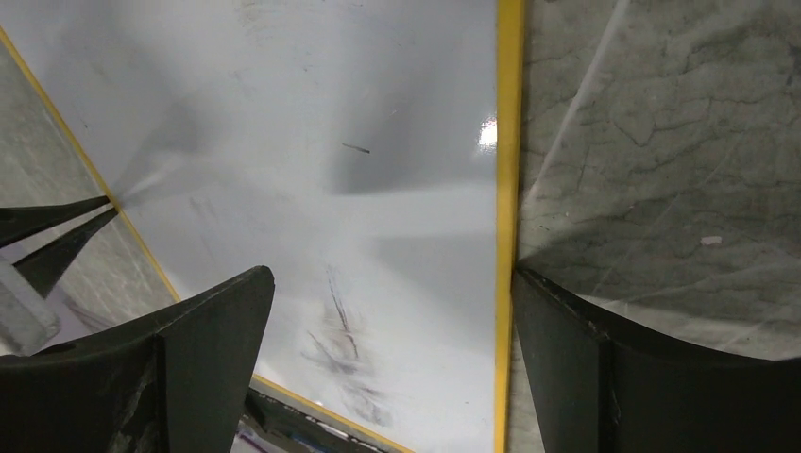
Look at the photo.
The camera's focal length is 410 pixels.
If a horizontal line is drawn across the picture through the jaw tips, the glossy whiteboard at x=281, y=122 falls above it.
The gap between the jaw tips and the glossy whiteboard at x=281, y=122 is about 75 mm.
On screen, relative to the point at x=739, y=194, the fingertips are lower.
